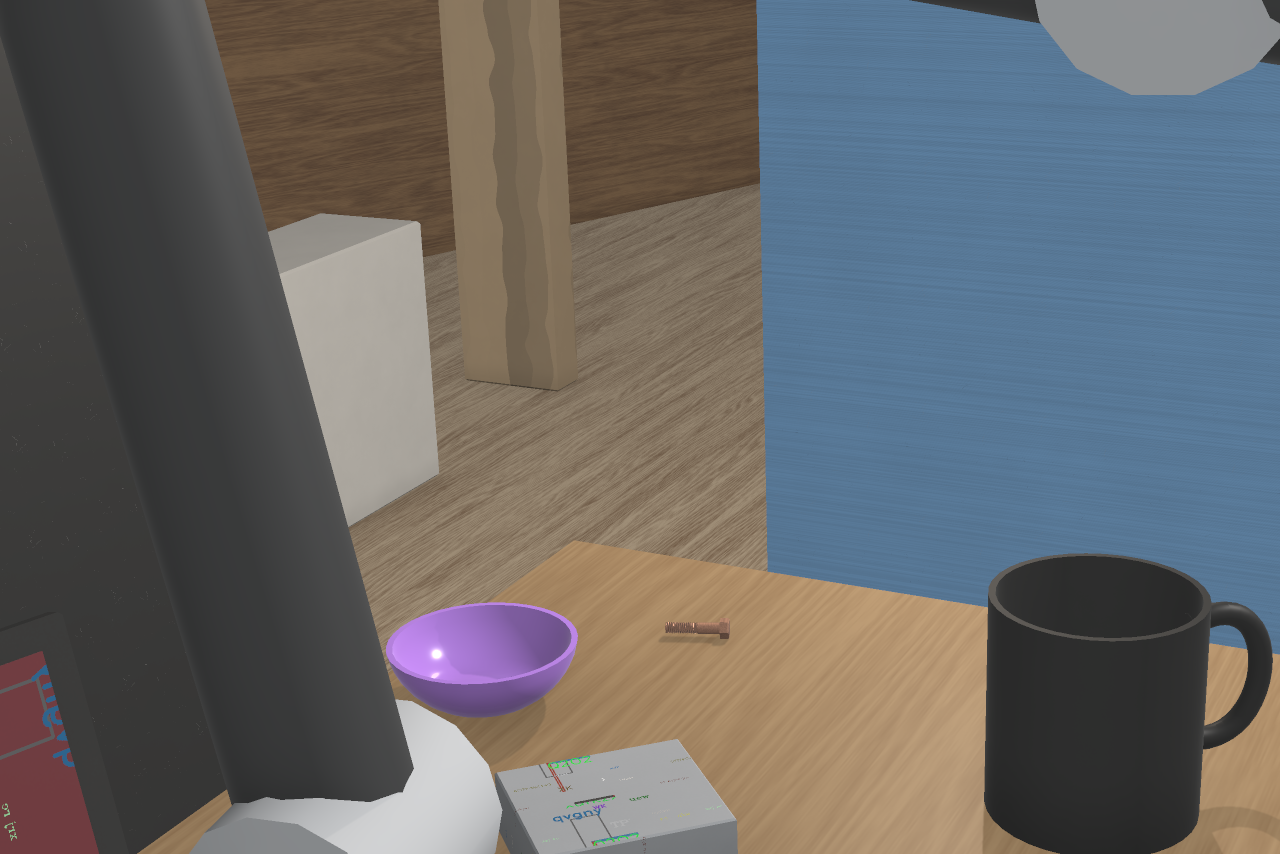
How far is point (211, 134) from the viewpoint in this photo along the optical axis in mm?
557

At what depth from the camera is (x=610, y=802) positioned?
787mm

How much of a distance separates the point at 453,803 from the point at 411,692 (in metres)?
0.29

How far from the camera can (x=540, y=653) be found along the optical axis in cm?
95.8

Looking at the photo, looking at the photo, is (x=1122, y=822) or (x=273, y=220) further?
(x=273, y=220)

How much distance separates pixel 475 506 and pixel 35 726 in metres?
2.47

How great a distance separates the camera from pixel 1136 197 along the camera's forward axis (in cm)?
121.7

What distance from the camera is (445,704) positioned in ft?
2.96

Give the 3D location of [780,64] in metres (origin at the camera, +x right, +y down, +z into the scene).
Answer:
(0.093, -0.240, 1.300)

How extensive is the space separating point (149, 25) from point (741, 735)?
0.47 m

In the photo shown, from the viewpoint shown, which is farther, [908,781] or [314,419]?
[908,781]

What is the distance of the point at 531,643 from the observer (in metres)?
0.96

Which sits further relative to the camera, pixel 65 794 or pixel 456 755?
pixel 456 755

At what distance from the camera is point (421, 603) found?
2685mm

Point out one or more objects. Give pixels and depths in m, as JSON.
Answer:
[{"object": "bowl", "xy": [482, 657], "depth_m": 0.967}]

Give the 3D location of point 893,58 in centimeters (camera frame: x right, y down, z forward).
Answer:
(16.3, -23.7, 126.2)

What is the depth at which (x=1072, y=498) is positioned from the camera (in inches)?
51.08

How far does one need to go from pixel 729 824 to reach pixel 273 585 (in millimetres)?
263
